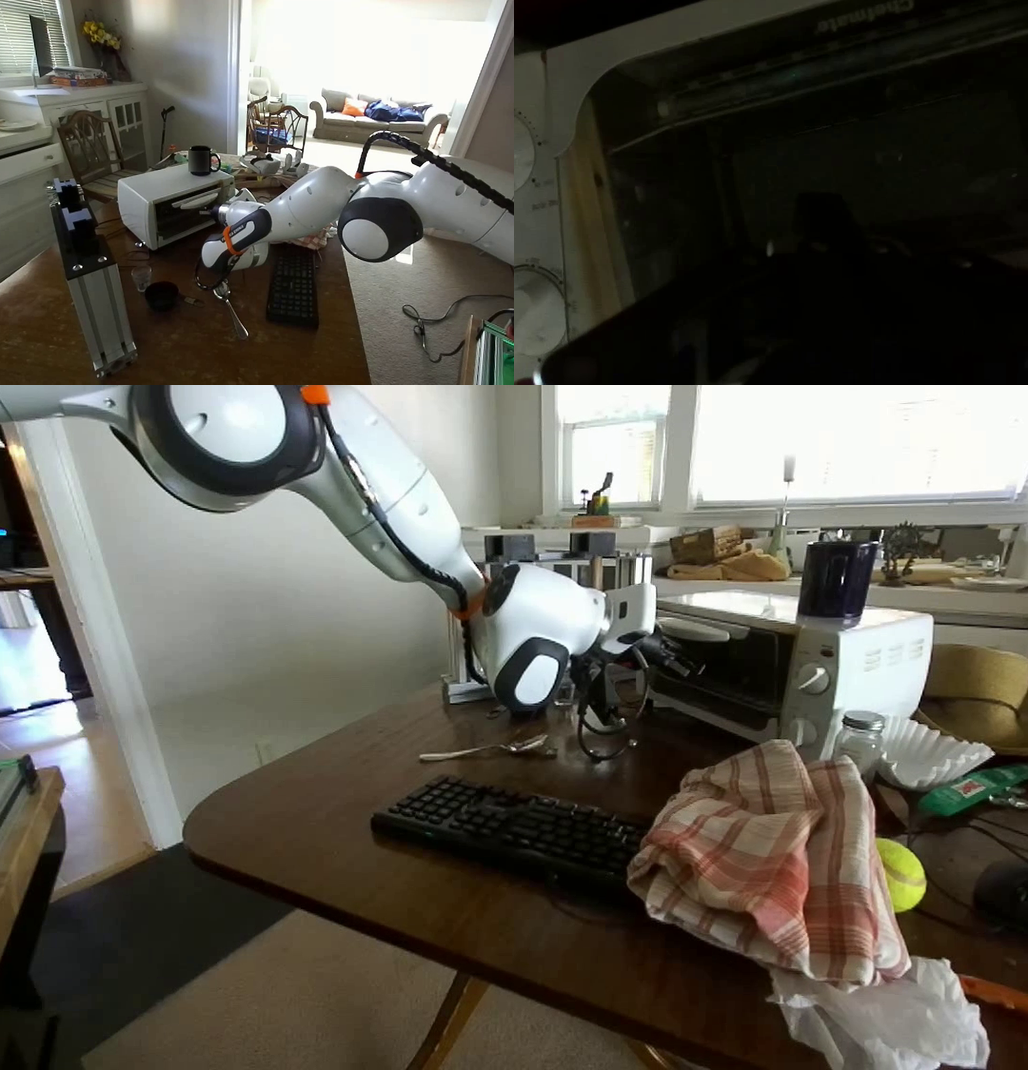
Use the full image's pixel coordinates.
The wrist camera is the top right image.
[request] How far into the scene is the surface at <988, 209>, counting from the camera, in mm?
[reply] Depth: 421mm.
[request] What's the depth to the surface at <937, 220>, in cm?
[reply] Roughly 42.7cm from the viewpoint.
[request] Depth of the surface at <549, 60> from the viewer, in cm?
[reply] Looks like 22.2cm.
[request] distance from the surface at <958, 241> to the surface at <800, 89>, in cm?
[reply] It comes to 21.3cm.
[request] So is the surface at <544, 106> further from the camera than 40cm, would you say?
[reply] No.
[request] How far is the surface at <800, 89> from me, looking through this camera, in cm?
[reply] Maybe 29.5cm.
